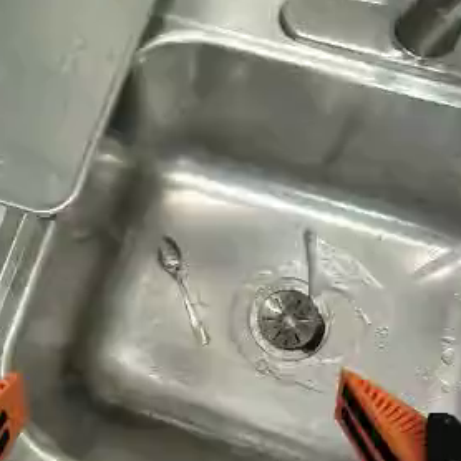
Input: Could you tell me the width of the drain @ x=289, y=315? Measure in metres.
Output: 0.092
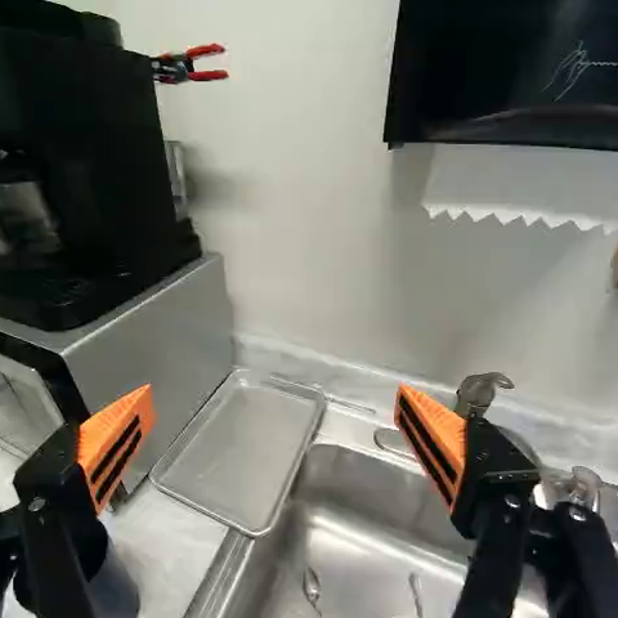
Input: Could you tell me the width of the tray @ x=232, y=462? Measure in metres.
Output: 0.231
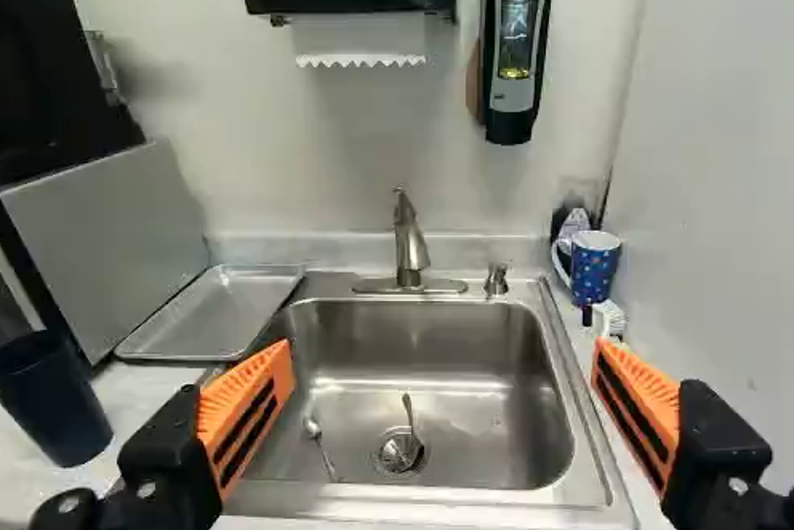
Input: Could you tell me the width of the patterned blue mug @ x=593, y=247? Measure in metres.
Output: 0.120
